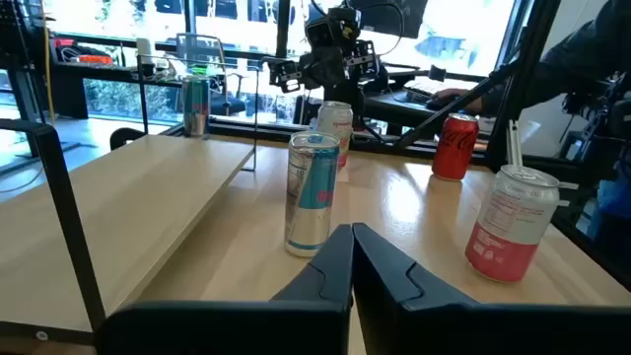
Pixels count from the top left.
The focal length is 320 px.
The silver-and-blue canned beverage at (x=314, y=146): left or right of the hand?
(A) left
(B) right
(A) left

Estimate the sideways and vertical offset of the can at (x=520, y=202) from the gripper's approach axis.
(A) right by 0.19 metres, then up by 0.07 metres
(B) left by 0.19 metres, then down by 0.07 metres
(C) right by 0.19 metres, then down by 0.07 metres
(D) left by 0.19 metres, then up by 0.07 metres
(C) right by 0.19 metres, then down by 0.07 metres

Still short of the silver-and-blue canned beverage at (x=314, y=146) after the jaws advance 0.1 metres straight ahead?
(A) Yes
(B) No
(A) Yes

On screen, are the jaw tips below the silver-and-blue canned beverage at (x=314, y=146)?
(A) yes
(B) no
(A) yes

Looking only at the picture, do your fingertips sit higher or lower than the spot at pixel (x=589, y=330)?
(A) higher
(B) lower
(A) higher

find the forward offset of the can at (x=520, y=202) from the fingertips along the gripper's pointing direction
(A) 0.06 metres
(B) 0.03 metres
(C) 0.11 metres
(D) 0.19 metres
(D) 0.19 metres

